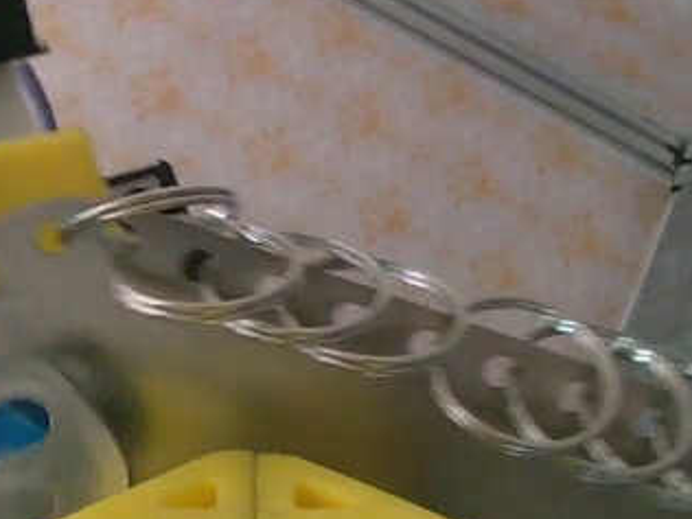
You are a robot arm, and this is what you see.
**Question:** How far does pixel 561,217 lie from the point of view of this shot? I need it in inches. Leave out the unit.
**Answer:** 33.9

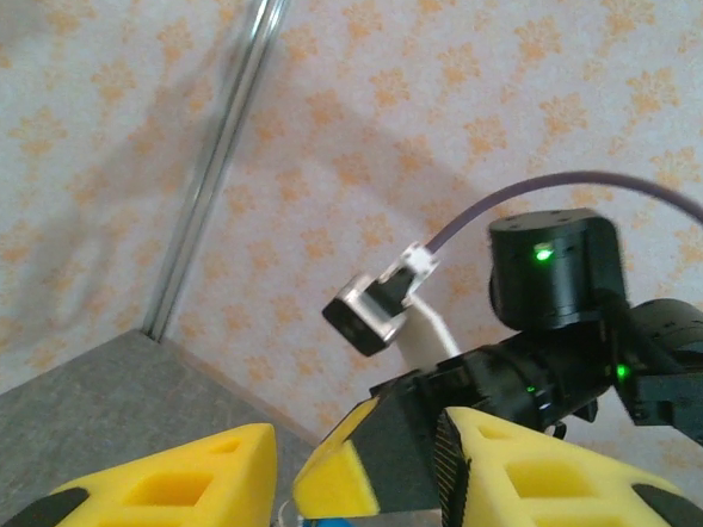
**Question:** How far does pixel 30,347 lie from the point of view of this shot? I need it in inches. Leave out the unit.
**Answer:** 23.3

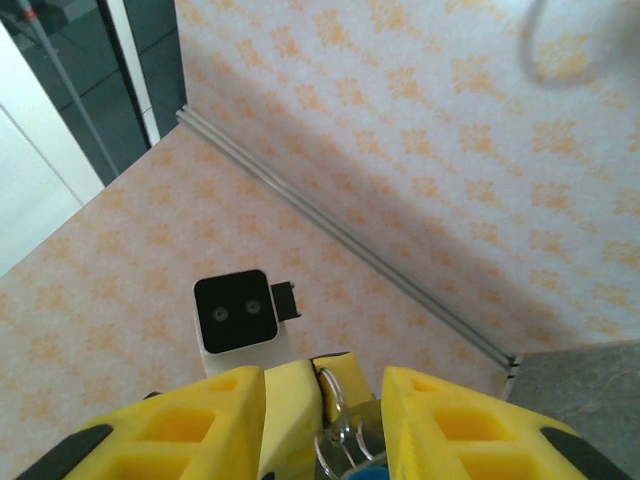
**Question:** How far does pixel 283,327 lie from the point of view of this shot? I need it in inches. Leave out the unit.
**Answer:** 8.9

